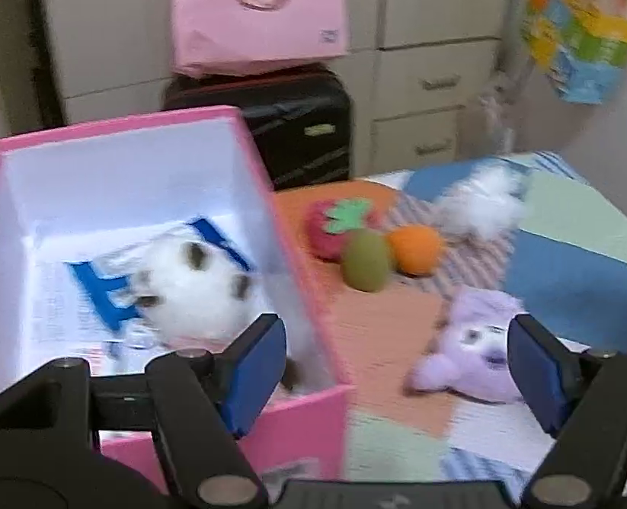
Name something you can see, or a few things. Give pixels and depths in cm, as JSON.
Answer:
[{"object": "white plush", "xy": [192, 287], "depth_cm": 35.3}, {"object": "worktop", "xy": [575, 249], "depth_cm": 48.7}]

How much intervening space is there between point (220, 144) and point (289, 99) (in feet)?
1.857

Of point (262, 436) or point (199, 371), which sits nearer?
point (199, 371)

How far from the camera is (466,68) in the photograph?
52.98 inches

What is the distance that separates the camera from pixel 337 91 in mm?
1033

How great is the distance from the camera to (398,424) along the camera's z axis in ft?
1.180

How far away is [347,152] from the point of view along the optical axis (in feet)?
3.552

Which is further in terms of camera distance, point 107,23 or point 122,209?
point 107,23

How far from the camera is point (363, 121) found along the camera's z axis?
134.5cm

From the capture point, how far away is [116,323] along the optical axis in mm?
395

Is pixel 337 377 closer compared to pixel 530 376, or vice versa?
pixel 530 376

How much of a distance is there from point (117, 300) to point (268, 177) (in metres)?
0.677

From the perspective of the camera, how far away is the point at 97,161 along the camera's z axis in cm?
44.4

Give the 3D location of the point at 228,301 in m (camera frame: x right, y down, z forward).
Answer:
(-0.055, 0.031, 0.365)

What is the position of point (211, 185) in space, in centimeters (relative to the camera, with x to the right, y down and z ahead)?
(-8.9, -5.9, 48.8)

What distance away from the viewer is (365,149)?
1.401 meters

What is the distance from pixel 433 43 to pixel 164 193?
3.264 ft

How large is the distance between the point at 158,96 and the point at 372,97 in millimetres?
502
